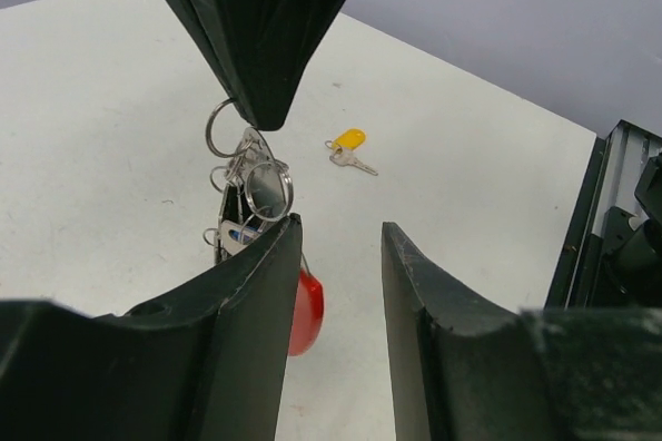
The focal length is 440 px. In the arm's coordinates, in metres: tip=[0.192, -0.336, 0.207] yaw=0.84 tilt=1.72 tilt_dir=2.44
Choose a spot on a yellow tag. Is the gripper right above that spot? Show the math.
Yellow tag: at (352, 139)
Going straight down, the gripper lands at: (317, 306)
Error right in the picture ≈ 0.034 m
Error up in the picture ≈ 0.290 m
Picture right, in the arm's axes = (cos(yaw), sin(yaw)) = (cos(0.84), sin(0.84)) = (0.667, 0.745)
Picture up, in the arm's axes = (-sin(yaw), cos(yaw)) = (-0.745, 0.667)
Move = error right × picture right + error up × picture up = 0.034 × (0.667, 0.745) + 0.290 × (-0.745, 0.667) = (-0.193, 0.219) m
New position = tip + move = (0.192, -0.336) + (-0.193, 0.219) = (-0.001, -0.117) m
Length of the move = √((-0.193)² + 0.219²) = 0.292 m
Lined up (within 0.02 m)? 0.292 ≥ 0.02, so no
